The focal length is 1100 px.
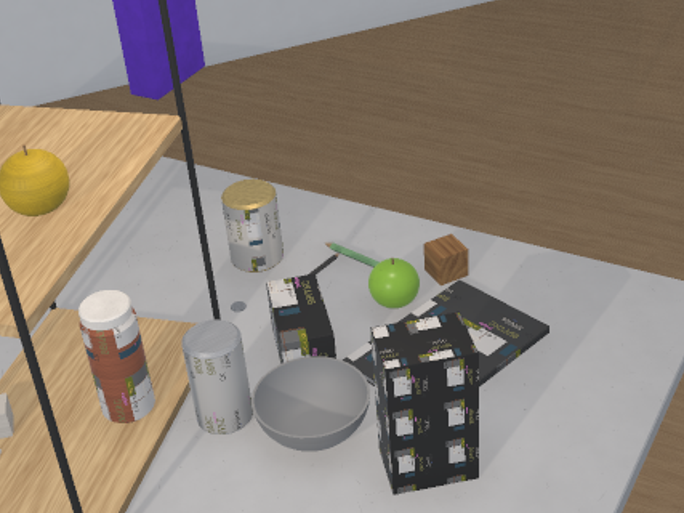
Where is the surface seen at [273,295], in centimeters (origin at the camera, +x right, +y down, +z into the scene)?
(-8.5, 4.8, 135.1)

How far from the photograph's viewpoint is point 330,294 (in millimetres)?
1468

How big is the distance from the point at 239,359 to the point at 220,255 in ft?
1.187

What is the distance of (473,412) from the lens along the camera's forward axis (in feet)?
3.700

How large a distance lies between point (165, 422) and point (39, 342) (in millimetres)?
243

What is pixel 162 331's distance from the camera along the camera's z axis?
1408 millimetres

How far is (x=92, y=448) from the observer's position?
4.084 ft

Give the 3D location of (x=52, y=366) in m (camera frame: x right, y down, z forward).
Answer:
(-0.359, 0.136, 1.366)

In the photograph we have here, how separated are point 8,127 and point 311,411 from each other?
0.472m

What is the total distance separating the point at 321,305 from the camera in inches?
52.30

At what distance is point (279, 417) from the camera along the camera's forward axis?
4.165 feet

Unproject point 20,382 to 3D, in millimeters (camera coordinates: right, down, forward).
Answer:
(-392, 153, 1346)

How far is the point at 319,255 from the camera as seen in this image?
154.2 centimetres

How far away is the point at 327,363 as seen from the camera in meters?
1.286

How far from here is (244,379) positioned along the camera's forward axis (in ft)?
4.075
